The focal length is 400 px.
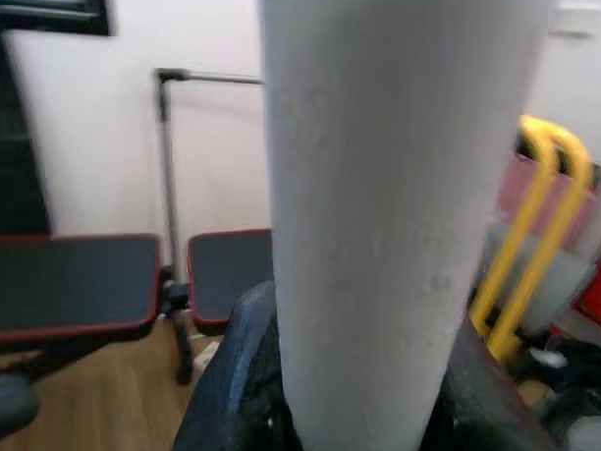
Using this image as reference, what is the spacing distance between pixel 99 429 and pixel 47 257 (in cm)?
43.2

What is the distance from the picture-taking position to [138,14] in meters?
0.815

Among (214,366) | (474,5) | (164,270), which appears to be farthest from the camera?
(164,270)

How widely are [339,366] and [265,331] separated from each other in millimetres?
15

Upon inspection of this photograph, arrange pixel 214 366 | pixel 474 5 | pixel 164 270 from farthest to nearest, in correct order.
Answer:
pixel 164 270
pixel 214 366
pixel 474 5

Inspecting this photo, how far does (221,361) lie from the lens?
0.068m

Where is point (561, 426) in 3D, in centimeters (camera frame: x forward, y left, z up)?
(81.5, -52.6, -40.6)

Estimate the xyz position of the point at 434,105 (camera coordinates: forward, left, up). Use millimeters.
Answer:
(45, -15, 14)

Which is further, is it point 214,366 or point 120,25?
point 120,25

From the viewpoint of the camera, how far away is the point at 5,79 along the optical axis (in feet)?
2.574

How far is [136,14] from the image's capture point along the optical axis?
814 millimetres

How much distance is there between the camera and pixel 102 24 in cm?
80.4

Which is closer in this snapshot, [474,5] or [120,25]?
[474,5]

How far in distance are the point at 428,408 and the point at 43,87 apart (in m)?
0.990

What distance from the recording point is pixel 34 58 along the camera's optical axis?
2.604 ft

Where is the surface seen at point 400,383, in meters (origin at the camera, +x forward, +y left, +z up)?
(0.063, -0.016, -0.025)

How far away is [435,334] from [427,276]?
1.2 cm

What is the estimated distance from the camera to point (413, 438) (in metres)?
0.066

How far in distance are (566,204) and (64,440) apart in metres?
1.274

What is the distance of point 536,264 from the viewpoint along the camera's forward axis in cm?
103.2

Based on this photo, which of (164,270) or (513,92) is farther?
(164,270)

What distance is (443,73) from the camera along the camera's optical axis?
0.044m

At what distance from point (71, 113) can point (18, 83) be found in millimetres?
105
